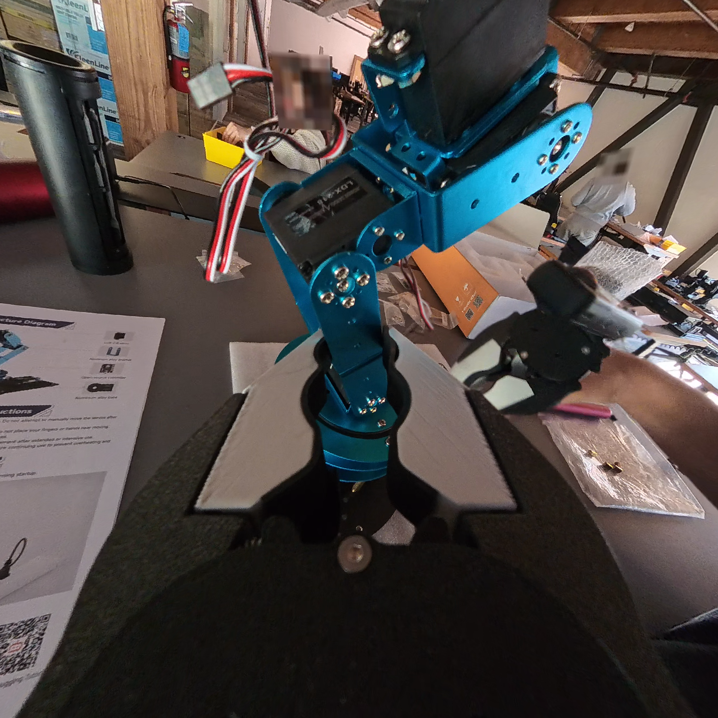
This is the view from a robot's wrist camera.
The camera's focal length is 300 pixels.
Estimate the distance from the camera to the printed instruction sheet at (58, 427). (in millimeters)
219 millimeters
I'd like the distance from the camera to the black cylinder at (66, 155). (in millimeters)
260 millimeters
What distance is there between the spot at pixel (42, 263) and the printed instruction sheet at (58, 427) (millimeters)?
217 millimeters
